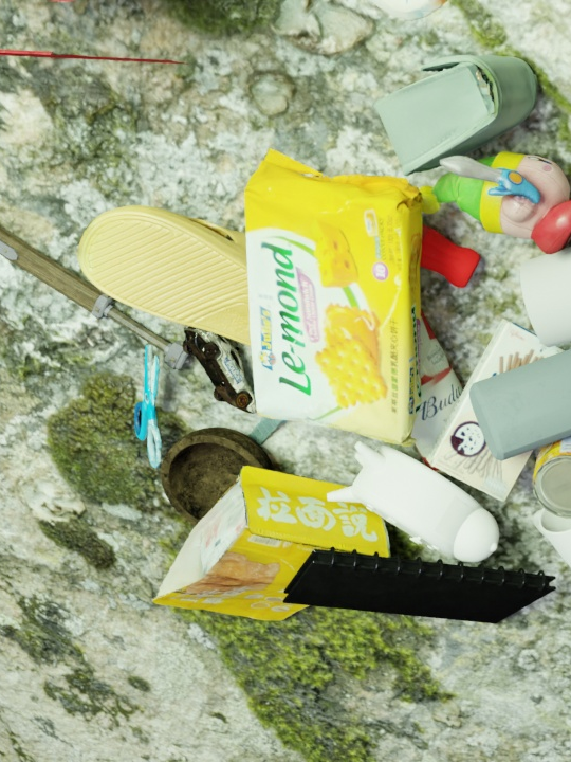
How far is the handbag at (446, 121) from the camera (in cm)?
77.5
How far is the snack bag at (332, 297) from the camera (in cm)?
83.6
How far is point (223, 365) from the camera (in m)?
0.958
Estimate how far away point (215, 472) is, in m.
0.996
